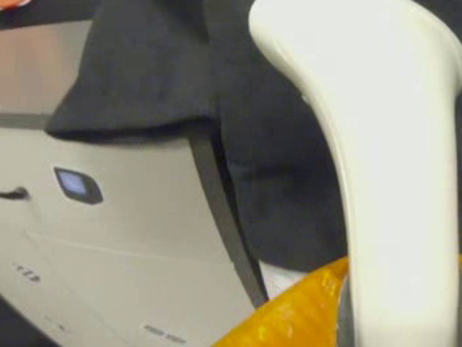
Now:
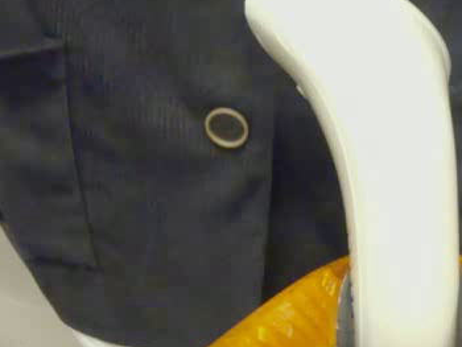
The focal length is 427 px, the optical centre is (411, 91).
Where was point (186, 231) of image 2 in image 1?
out of view
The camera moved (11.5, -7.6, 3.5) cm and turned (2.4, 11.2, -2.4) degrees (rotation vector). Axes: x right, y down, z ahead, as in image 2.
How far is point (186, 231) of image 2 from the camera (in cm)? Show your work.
In image 1: out of view, so can't triangulate
Estimated depth ≈ 20.3 cm
